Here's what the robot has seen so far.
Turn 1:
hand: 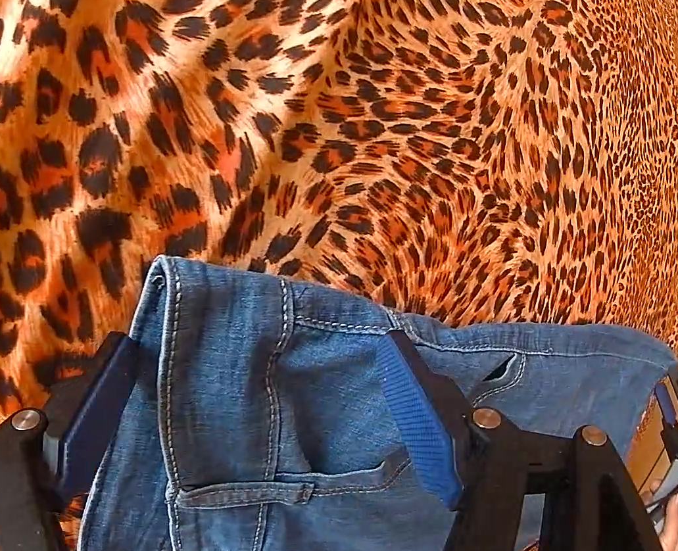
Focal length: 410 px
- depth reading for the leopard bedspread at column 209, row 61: 4 inches
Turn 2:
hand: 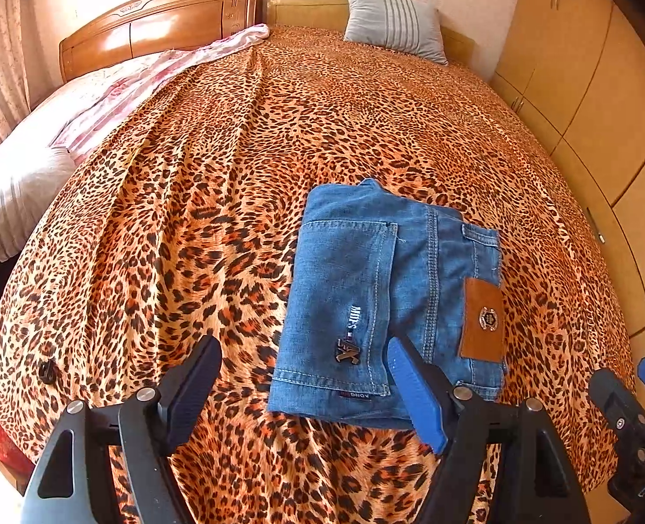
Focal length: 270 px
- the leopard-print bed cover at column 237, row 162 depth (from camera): 14 inches
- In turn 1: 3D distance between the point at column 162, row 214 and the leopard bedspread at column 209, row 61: 2 inches
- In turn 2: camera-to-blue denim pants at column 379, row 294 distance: 9 inches
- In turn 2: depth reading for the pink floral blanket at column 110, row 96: 30 inches
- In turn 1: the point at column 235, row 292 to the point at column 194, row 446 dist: 2 inches
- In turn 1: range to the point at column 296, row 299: 5 inches
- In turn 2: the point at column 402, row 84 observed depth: 25 inches
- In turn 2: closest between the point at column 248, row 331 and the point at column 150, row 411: the point at column 150, row 411
